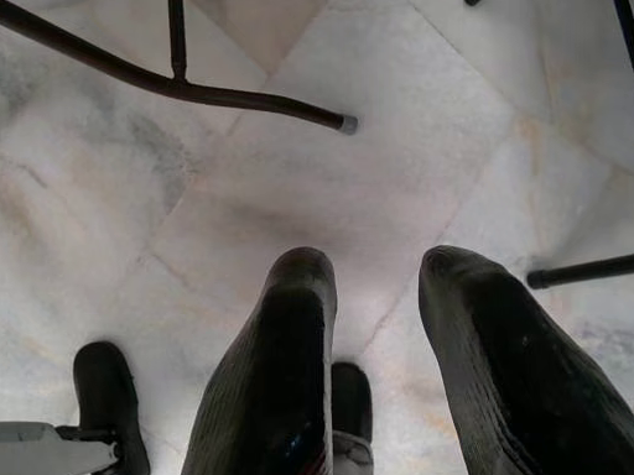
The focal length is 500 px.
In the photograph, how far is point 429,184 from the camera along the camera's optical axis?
2.214ft

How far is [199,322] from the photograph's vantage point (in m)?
0.67

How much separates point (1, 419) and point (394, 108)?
2.208ft

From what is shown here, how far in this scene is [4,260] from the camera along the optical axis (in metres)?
0.70

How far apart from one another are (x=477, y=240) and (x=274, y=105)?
31.7 centimetres

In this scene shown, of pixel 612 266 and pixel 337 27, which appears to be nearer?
pixel 612 266

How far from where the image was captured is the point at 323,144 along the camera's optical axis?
691mm

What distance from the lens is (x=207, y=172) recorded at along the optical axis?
27.37 inches

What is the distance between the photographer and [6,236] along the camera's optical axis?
0.70 metres

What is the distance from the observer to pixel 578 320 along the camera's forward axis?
651 millimetres

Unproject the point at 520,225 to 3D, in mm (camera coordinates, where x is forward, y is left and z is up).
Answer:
(662, -273, 15)

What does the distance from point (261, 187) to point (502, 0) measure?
0.44 metres

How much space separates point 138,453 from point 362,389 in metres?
0.29

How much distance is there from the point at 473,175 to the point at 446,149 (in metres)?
0.05

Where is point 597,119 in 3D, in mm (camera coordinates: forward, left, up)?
(679, -389, 164)

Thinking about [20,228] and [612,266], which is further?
[20,228]

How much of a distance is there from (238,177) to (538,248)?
0.42m

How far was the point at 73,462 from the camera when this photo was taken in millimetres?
489

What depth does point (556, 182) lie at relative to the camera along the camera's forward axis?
66.8cm

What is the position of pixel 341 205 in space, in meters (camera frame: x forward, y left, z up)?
(0.677, -0.033, 0.042)
